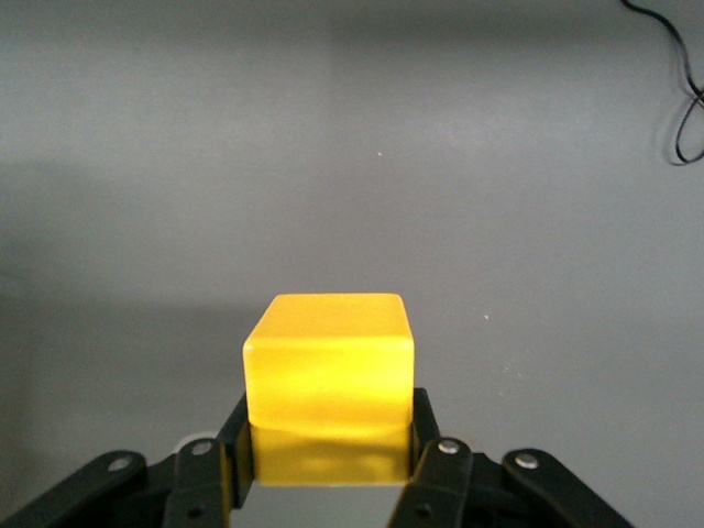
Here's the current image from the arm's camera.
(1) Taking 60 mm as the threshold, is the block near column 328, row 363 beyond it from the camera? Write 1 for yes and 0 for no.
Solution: 1
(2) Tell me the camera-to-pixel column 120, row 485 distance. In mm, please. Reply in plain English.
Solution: Pixel column 120, row 485 sits about 101 mm away.
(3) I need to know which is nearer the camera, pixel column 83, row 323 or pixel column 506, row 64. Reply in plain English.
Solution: Should be pixel column 506, row 64.
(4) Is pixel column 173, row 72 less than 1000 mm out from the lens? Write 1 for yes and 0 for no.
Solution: 1
